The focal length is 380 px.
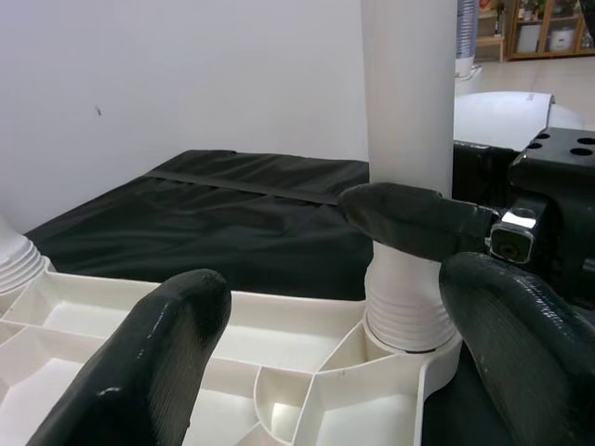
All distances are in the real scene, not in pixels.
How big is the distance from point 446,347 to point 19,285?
305mm

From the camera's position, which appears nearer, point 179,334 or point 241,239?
point 179,334

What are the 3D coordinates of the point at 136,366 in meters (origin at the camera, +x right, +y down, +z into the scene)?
(-0.027, 0.024, 0.061)

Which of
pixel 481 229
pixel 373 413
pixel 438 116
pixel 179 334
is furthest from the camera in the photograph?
pixel 373 413

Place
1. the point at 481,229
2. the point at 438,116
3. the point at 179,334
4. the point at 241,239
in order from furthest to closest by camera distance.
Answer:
the point at 241,239
the point at 438,116
the point at 481,229
the point at 179,334

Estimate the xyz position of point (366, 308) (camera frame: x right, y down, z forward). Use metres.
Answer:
(0.040, 0.055, 0.235)

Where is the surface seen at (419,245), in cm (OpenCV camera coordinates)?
(4.4, 0.9, 14.0)

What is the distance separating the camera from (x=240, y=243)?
1.268 feet

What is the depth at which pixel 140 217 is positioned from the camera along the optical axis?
477 millimetres

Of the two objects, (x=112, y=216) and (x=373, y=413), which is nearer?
(x=373, y=413)

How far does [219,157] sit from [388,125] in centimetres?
49.0

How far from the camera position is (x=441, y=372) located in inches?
8.48

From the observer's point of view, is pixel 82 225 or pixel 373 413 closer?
pixel 373 413

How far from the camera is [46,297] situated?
0.956 ft

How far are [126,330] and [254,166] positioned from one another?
19.93 inches

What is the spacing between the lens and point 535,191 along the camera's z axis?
0.439 ft

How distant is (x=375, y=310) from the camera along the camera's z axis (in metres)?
0.226

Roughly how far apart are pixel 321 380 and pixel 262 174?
361 mm

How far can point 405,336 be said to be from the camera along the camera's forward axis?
216 millimetres

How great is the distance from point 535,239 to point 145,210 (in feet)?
1.537

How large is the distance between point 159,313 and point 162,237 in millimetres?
377

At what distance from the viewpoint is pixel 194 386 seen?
0.261ft

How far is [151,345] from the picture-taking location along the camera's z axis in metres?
0.065
